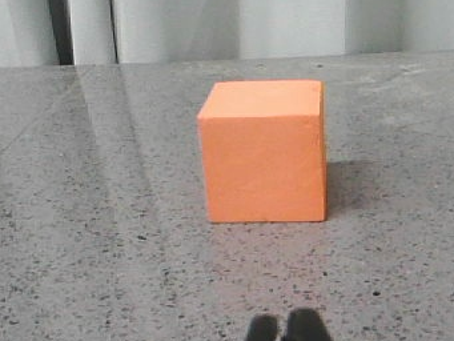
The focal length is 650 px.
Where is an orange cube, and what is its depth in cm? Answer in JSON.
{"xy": [262, 137], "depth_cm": 32.2}
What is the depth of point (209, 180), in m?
0.333
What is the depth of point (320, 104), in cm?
33.1
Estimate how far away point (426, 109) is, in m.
0.493
